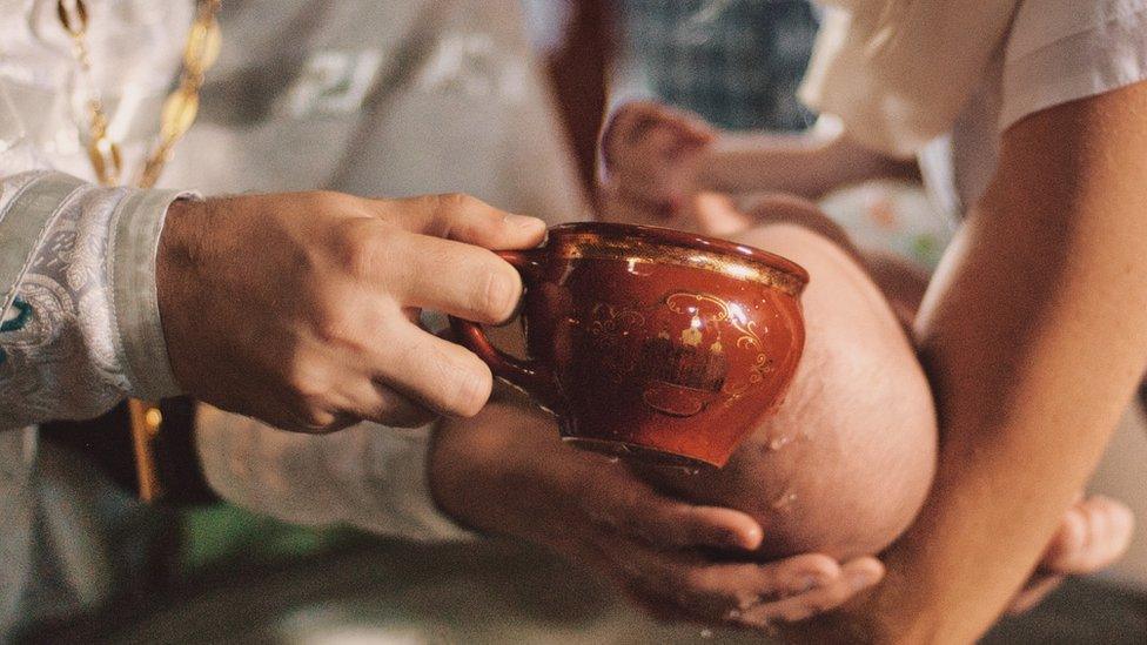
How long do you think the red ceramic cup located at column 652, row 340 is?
4.8 inches
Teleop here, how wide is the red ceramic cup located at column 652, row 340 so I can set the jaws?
3.1 inches
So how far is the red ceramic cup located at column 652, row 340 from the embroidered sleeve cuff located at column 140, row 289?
7.2 inches
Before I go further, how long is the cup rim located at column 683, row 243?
3.5 inches
